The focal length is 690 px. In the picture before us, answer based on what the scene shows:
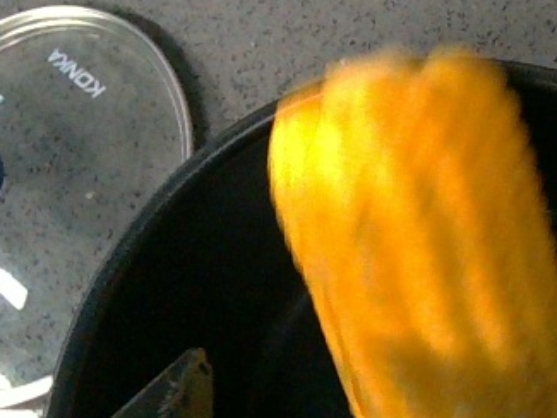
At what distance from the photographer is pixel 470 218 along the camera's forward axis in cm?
11.7

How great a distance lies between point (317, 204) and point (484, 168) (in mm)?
31

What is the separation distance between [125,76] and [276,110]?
0.504 ft

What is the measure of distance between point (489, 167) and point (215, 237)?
3.49 inches

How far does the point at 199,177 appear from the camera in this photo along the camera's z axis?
0.168 metres

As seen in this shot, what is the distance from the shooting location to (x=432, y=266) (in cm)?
11.8

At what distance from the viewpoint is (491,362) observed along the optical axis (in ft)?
0.392

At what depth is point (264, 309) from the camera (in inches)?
8.69

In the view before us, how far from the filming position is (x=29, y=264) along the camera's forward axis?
0.288 metres

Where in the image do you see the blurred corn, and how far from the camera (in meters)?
(453, 374), 0.121 meters

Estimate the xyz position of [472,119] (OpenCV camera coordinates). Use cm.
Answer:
(3.5, -1.6, 11.9)

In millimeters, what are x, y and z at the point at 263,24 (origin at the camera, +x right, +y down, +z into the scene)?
(-6, -73, 275)

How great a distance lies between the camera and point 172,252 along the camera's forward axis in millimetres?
179

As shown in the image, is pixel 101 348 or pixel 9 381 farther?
pixel 9 381

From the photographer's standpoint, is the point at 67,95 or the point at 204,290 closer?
the point at 204,290

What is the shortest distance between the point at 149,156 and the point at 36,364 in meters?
0.089

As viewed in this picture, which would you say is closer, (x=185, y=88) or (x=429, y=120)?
(x=429, y=120)

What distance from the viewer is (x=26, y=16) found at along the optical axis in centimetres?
32.0
